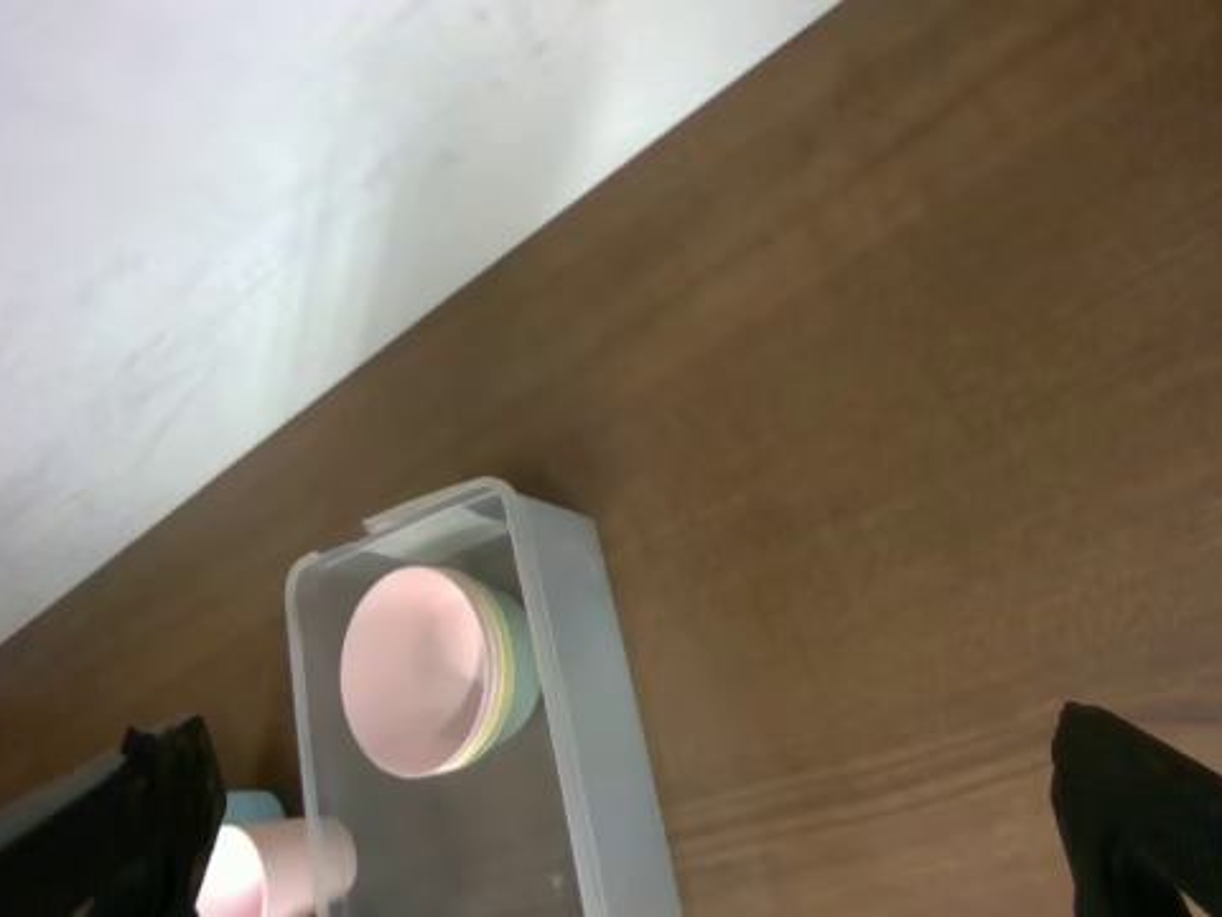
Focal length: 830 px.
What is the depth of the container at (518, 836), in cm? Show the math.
Real size ~ 20.3 cm
Edge pixels: (299, 737), (629, 690)
Size in the image = sqrt((629 - 299)**2 + (737 - 690)**2) = 333 px
Depth = focal length * real size / size in the image = 830 * 20.3 / 333 = 50.6 cm
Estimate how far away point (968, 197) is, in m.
0.426
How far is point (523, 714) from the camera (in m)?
0.478
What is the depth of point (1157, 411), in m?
0.366
